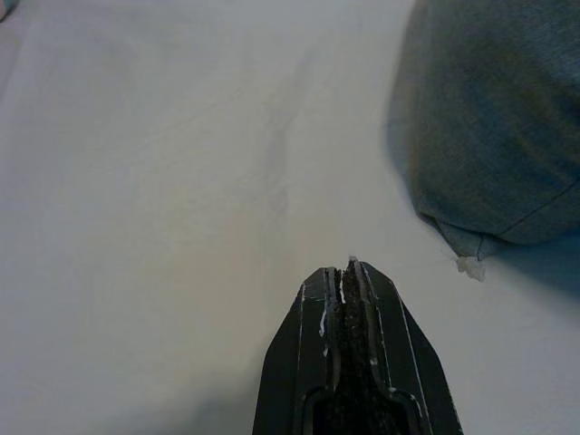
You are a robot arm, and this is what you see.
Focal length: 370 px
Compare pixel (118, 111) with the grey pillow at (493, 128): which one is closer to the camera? the grey pillow at (493, 128)
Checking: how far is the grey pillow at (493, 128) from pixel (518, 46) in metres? 0.039 metres
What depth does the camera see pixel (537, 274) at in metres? 0.202 metres
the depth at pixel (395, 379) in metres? 0.067 metres
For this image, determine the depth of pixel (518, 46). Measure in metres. 0.174 metres
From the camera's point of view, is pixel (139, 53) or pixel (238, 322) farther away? pixel (139, 53)
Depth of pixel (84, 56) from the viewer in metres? 0.426 metres
